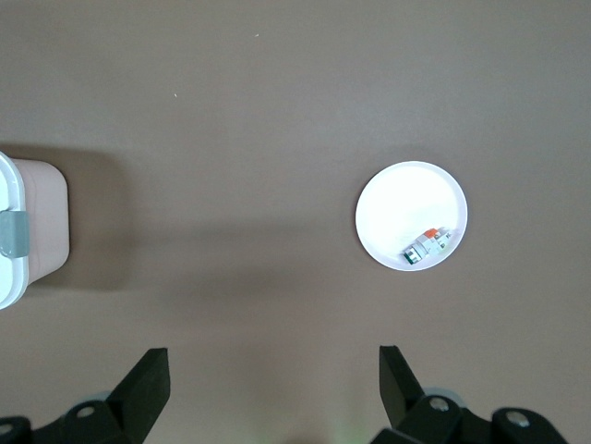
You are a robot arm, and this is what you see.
Input: Give the pixel coordinates of a white plate. Answer "absent" if you can't see it.
Output: (388, 199)
Input: How far away does pixel (208, 351) sit from the point where this was shot?
Output: 669 mm
